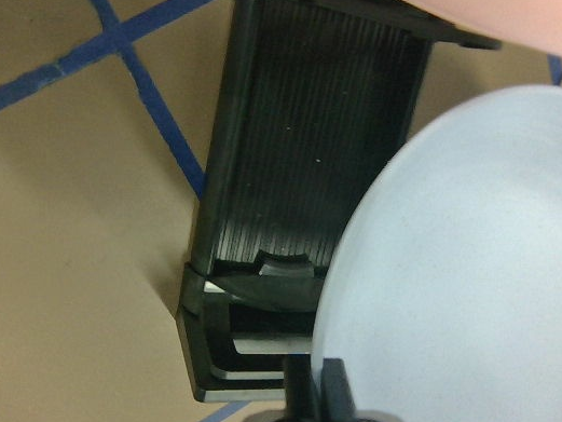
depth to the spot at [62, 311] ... 278mm.
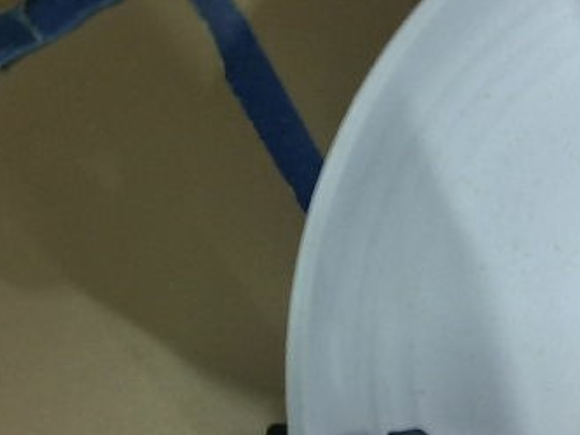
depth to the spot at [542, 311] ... 169mm.
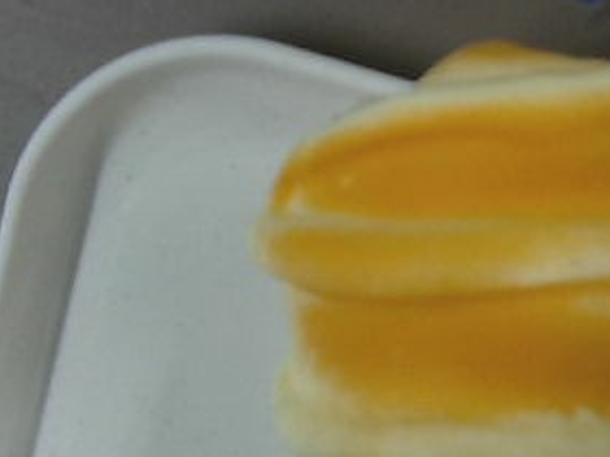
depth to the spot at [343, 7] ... 164mm.
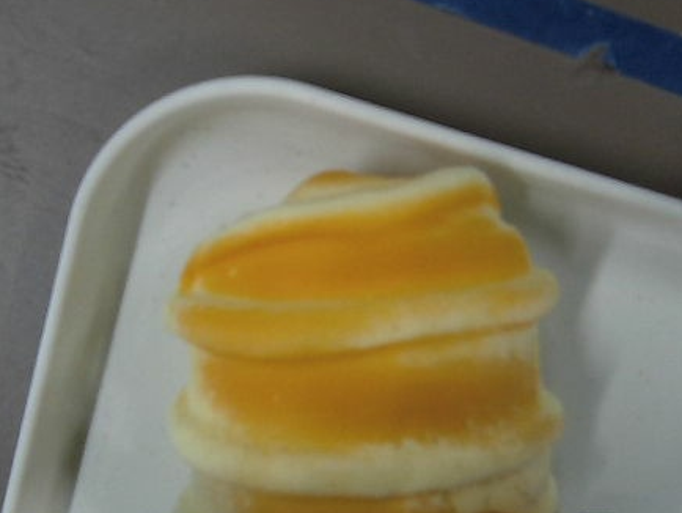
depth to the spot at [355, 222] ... 112mm.
